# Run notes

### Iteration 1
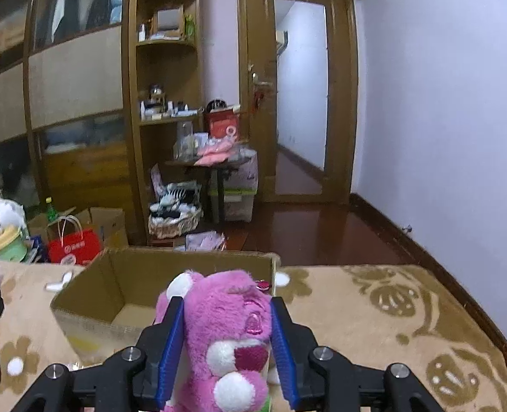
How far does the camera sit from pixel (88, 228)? 100.7 cm
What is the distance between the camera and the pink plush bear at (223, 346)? 8.9 cm
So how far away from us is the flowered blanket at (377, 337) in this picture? 31.0 cm
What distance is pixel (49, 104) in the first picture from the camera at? 107.5 cm
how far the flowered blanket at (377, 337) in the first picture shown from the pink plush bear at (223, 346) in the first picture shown 31.8 cm

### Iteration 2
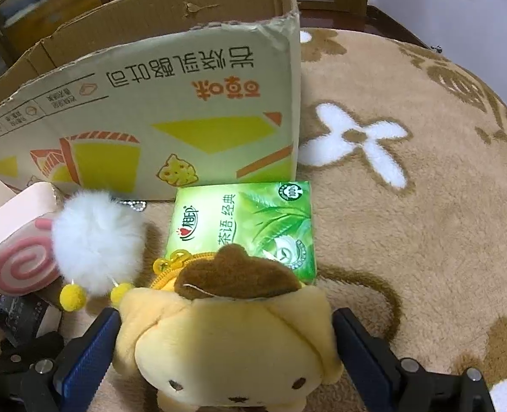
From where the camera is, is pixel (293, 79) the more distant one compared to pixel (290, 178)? no
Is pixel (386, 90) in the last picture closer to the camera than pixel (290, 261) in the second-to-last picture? yes
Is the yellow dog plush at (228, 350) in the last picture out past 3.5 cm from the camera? yes
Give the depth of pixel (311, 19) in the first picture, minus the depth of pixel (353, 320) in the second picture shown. 155.9 cm
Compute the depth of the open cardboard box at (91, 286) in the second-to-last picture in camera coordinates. 29.8 cm
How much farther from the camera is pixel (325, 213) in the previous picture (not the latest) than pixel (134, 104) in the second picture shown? 190.6 cm
